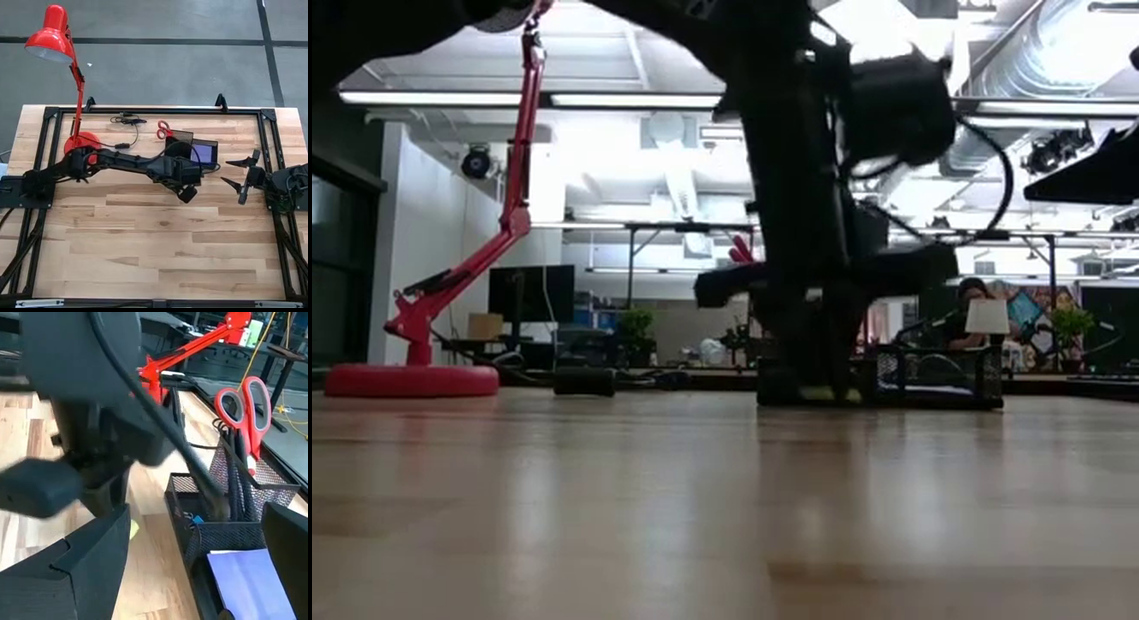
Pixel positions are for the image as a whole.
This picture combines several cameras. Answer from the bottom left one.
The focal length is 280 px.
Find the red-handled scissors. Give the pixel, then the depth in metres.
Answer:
[242, 404], 0.308 metres

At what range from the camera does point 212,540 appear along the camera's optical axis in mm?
266

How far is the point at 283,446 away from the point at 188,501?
269.6 centimetres

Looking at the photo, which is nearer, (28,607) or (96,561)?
(28,607)

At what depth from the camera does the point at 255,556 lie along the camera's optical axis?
276 mm

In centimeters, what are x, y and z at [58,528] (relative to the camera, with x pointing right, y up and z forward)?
(-10.1, -6.7, 30.2)

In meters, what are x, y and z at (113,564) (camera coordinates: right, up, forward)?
(-0.012, -0.030, 0.084)

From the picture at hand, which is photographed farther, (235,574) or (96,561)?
(235,574)

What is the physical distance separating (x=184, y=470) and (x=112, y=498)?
0.222 m

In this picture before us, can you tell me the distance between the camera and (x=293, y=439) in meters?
2.958

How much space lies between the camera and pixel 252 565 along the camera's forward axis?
26.8cm

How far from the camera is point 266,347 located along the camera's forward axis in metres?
2.616

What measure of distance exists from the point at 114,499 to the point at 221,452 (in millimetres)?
151

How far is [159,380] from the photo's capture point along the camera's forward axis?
64.9cm

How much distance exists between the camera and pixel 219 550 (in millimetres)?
280

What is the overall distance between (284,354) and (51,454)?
2.756m

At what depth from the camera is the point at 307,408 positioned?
406.8cm

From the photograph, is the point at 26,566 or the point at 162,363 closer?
the point at 26,566
